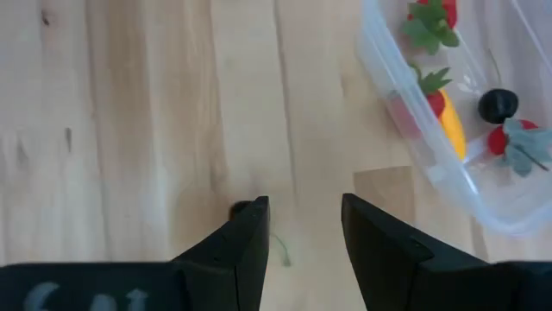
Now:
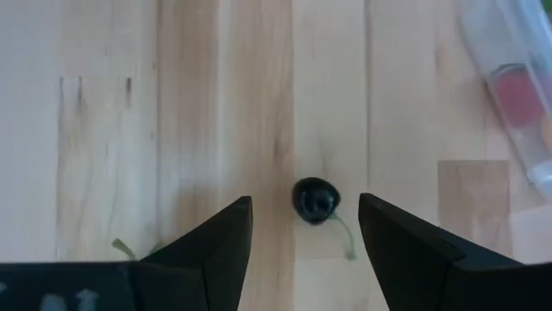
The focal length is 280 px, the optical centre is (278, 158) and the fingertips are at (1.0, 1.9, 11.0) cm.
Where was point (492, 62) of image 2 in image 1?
[385, 88]
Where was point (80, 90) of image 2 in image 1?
[20, 144]
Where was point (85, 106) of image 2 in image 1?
[26, 159]
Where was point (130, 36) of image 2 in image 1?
[65, 90]
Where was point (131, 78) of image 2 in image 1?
[70, 128]
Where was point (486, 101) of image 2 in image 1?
[387, 118]
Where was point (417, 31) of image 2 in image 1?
[324, 65]
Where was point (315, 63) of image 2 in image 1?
[239, 100]
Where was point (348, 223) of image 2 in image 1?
[280, 236]
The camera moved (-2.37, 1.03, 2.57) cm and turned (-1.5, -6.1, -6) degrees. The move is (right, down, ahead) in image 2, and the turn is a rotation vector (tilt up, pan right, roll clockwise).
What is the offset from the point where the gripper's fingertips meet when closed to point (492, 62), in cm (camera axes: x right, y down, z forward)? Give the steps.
Match in image 1: (385, 88)
Lens distortion: small
Corrected for the turn = (385, 88) rotated by (1.5, 6.1, 6) degrees = (429, 90)
Disparity in x = 429 - 492 = -63 px
Pixels from centre = 429 - 278 = 151 px
Depth = (focal length * move right - pixels from centre * move ahead) / disparity = (280 * (-2.37) - 151 * 2.57) / (-63) = (-663.6 - 388.07) / (-63) = -1051.67 / (-63) = 16.7 cm
Right of the camera: about 12.9 cm
Down from the camera: about -5.8 cm
From the fingertips = (right, down, depth) - fingertips = (12.9, -5.8, 16.7) - (1.0, 1.9, 11.0) = (11.9, -7.7, 5.7) cm
Between the fingers? no
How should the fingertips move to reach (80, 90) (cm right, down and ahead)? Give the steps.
Match in image 1: (20, 144)
Lens distortion: small
Corrected for the turn = (20, 144) rotated by (1.5, 6.1, 6) degrees = (73, 115)
Disparity in y = 115 - 90 = 25 px
Pixels from centre = 115 - 158 = -43 px
Depth = (focal length * move down - pixels from centre * move ahead) / disparity = (280 * 1.03 - (-43) * 2.57) / 25 = (288.4 - (-110.51)) / 25 = 398.91 / 25 = 16.0 cm
Right of the camera: about -11.5 cm
Down from the camera: about -3.9 cm
From the fingertips = (right, down, depth) - fingertips = (-11.5, -3.9, 16.0) - (1.0, 1.9, 11.0) = (-12.5, -5.8, 5.0) cm
Between the fingers? no
